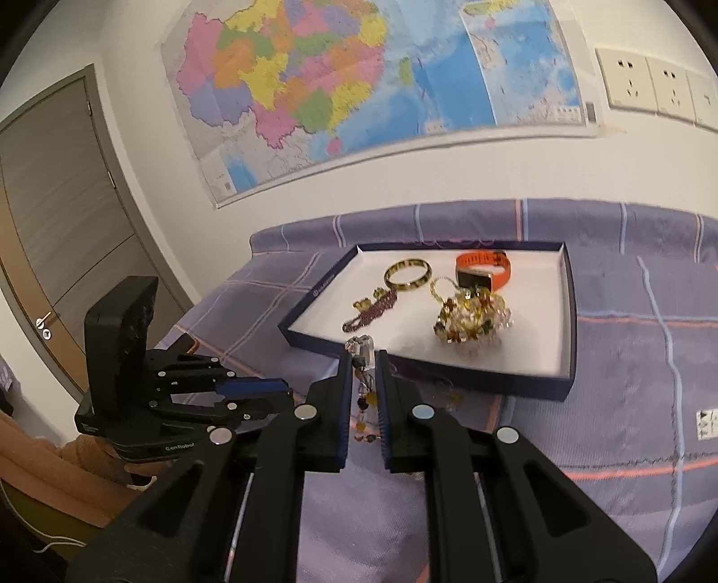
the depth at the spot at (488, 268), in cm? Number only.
31.1

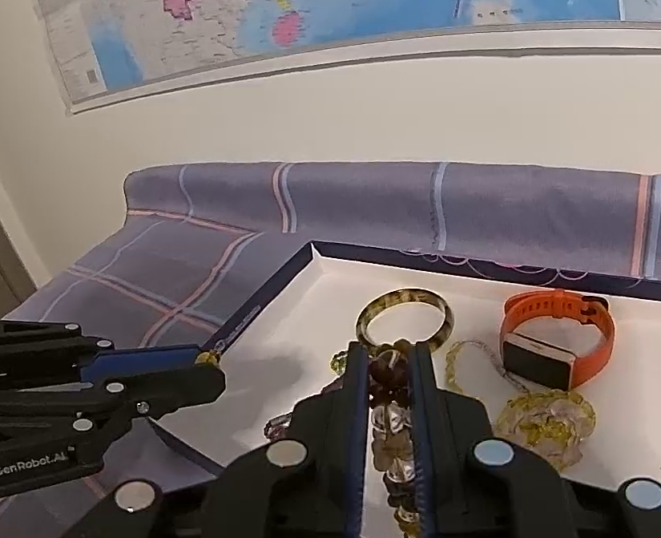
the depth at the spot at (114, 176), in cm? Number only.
75.4

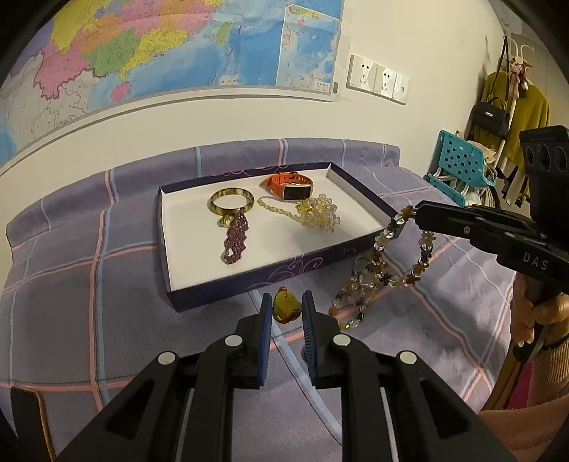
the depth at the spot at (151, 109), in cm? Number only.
25.9

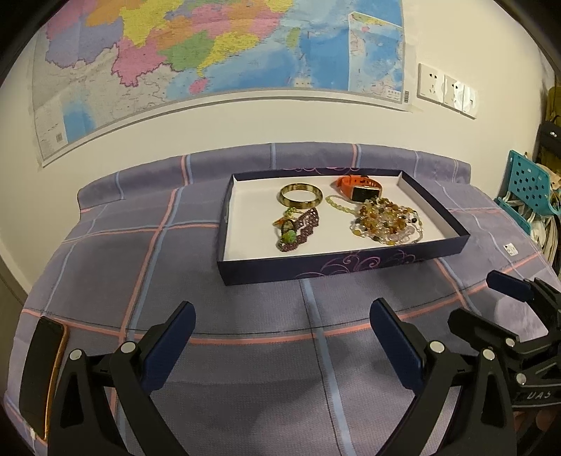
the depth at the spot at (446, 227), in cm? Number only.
23.8

